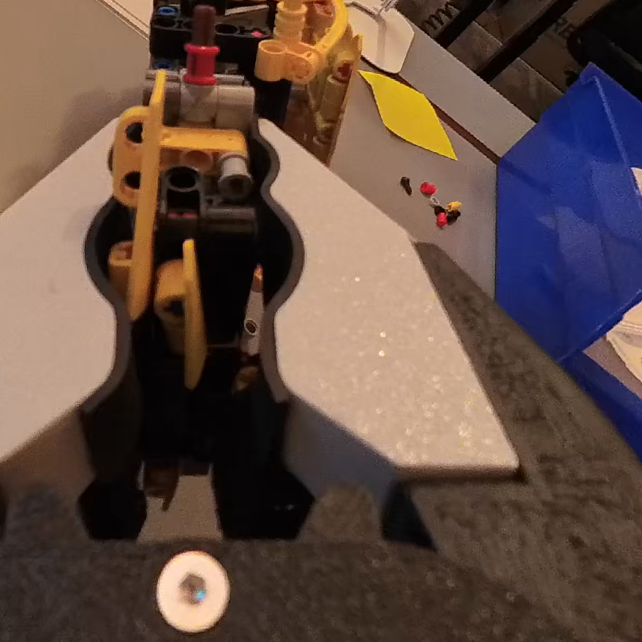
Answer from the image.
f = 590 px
Q1. Quick one: depth of pixel 189,106? Give it in millimeters. Digits only.
A1. 116

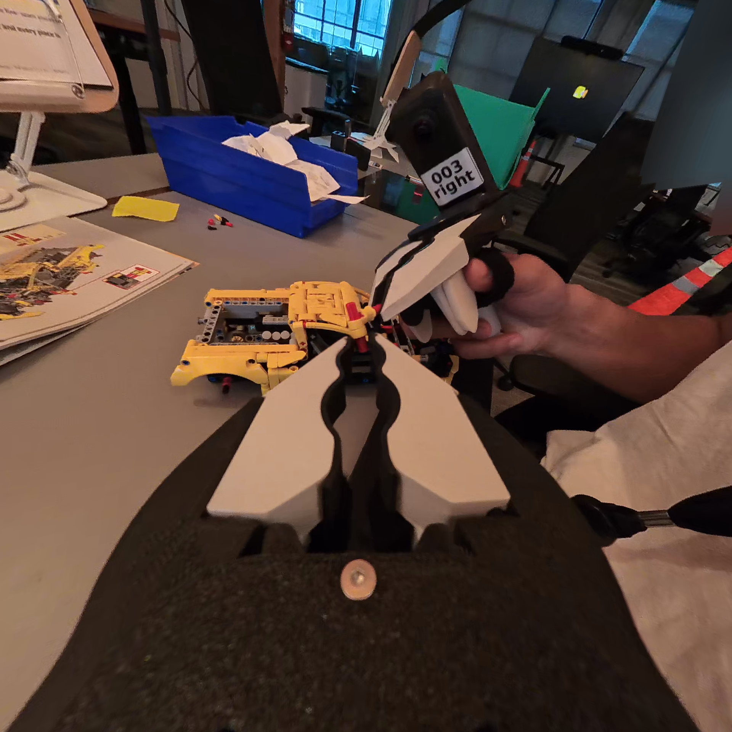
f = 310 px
Q2. Quick one: depth of the grey table at 99,416? Give it in millimeters. Digits only.
A2. 230

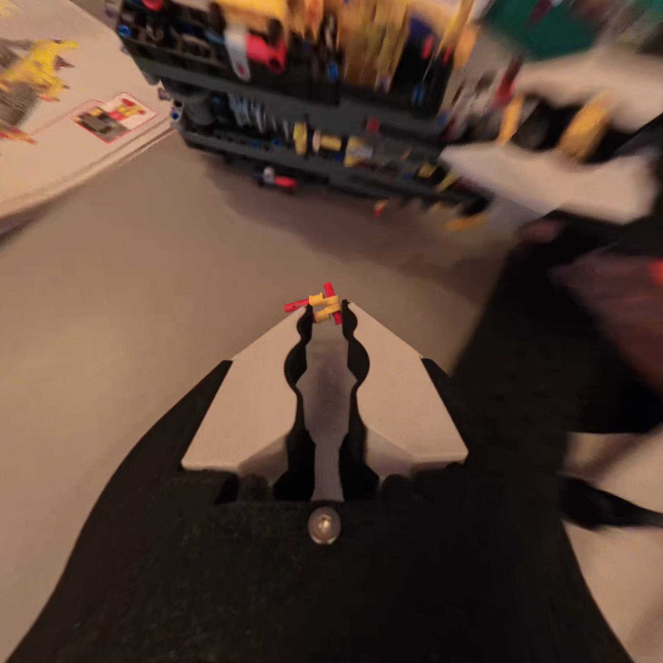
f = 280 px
Q3. Quick one: depth of the black mat at 538,358? Give it in millimeters. Digits only.
A3. 219

